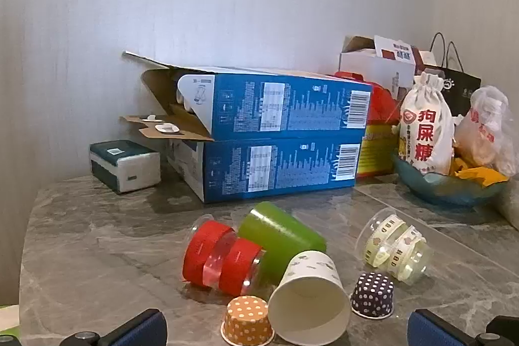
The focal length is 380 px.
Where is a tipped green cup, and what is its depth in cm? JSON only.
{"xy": [282, 238], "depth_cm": 38.5}
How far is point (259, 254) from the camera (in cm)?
36.2
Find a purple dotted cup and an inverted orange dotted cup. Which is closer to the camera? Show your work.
Purple dotted cup: at (373, 295), depth ≈ 35.6 cm
Inverted orange dotted cup: at (246, 321), depth ≈ 30.4 cm
Depths: 30.4 < 35.6
Answer: inverted orange dotted cup
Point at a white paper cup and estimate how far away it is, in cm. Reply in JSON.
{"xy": [311, 305], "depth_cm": 30.6}
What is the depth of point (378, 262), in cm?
42.4
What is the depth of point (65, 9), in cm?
51.9
